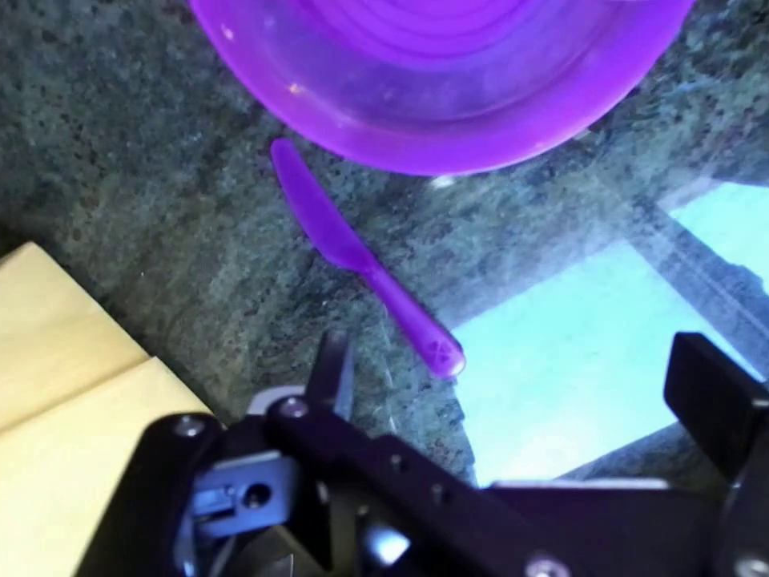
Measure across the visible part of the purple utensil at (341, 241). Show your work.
Actual size ~ 16.7 cm
Endpoints: (271, 156), (454, 377)
Size in pixels = sqrt((454 - 271)**2 + (377 - 156)**2) = 287 px
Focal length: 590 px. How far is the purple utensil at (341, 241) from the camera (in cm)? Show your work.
Distance from the camera = focal length * actual size / size in pixels = 590 * 16.7 / 287 = 34.3 cm
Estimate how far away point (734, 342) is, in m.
0.37
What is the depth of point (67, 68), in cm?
26.6
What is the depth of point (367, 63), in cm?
22.9
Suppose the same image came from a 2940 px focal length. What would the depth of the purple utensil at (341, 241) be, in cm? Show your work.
Distance from the camera = focal length * actual size / size in pixels = 2940 * 16.7 / 287 = 171.1 cm
